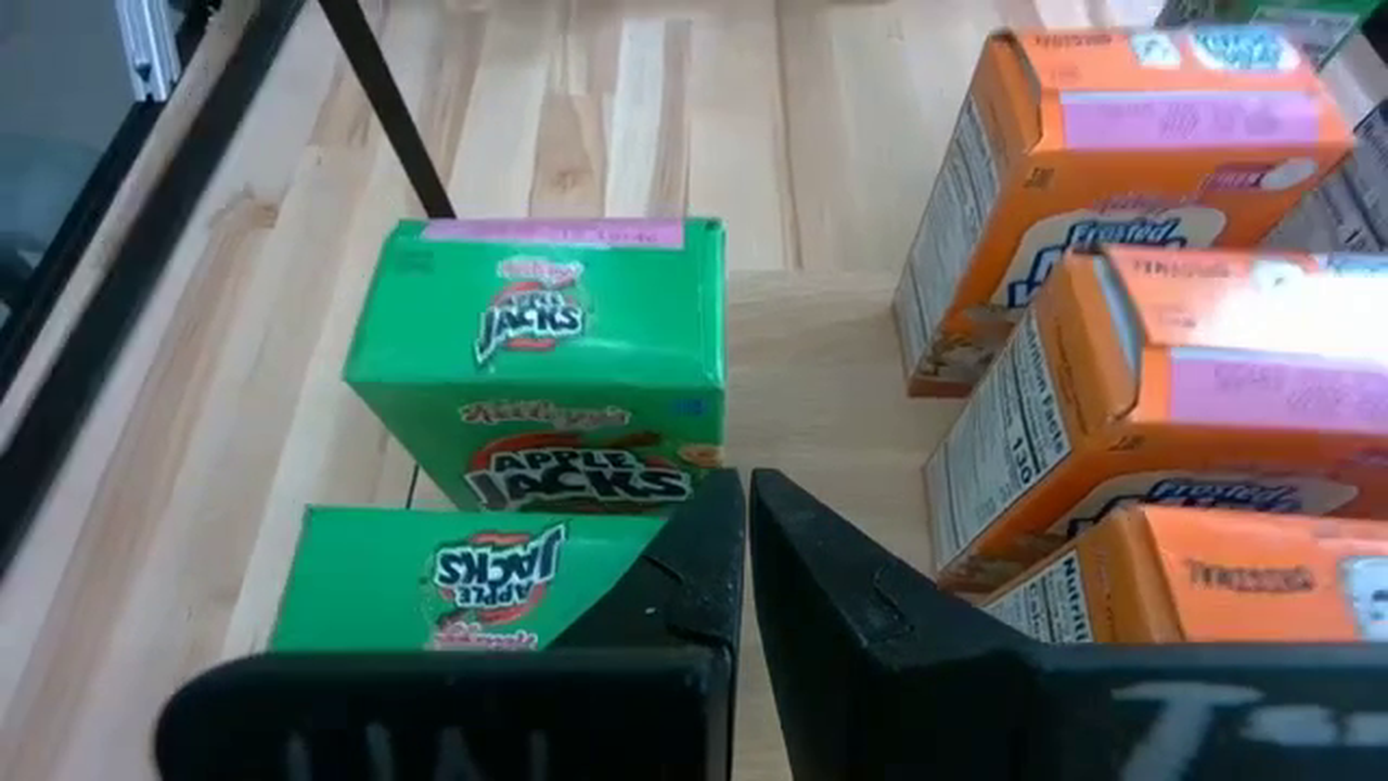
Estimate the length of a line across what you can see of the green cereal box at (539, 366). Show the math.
Real size: about 7.1 cm
Edges: (345, 366), (723, 366)
Size in the image = 723 - 345 = 378 px
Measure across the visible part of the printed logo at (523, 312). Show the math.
Real size: about 1.9 cm
Edges: (482, 312), (584, 312)
Size in the image = 584 - 482 = 102 px
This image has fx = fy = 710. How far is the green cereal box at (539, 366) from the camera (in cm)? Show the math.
Depth = focal length * real size / size in the image = 710 * 7.1 / 378 = 13.3 cm
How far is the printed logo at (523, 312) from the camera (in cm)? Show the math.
Depth = focal length * real size / size in the image = 710 * 1.9 / 102 = 13.2 cm
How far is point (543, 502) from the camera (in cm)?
18.0
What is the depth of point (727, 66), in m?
0.424
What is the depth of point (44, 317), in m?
0.346
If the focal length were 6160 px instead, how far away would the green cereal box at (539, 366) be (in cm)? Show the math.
Depth = focal length * real size / size in the image = 6160 * 7.1 / 378 = 115.7 cm
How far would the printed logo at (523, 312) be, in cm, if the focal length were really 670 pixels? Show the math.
Depth = focal length * real size / size in the image = 670 * 1.9 / 102 = 12.5 cm
